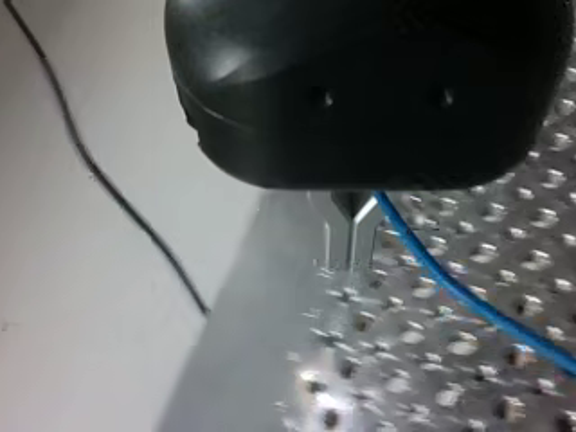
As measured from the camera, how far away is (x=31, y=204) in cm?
34.3

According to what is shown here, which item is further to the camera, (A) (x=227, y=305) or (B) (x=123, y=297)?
(B) (x=123, y=297)

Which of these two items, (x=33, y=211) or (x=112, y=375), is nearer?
(x=112, y=375)

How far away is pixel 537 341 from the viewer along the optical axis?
0.651 feet

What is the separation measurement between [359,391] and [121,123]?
0.235m

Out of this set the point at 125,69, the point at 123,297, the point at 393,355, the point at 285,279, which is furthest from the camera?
the point at 125,69

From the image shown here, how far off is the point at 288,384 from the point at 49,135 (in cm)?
25.5

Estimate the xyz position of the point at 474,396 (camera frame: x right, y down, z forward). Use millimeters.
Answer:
(68, 66, 196)

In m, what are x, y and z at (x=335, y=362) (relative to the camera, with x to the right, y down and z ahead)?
(0.019, 0.059, 0.219)

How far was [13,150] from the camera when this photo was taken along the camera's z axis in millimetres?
381

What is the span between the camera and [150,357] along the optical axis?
0.256 meters

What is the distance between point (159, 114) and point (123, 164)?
40 mm

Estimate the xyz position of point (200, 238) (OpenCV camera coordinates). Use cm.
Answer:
(-4.5, 1.2, 28.2)

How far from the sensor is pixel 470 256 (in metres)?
0.225

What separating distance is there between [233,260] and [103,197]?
107mm

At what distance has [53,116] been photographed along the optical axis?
388 millimetres

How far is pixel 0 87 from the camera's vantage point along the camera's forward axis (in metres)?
0.432

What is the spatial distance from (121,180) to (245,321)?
133mm

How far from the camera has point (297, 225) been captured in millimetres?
261

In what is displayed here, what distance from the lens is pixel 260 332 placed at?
0.779ft

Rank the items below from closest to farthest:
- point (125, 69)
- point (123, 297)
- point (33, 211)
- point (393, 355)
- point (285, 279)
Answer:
point (393, 355), point (285, 279), point (123, 297), point (33, 211), point (125, 69)

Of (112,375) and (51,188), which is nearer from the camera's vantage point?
(112,375)

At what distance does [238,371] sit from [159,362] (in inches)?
1.75
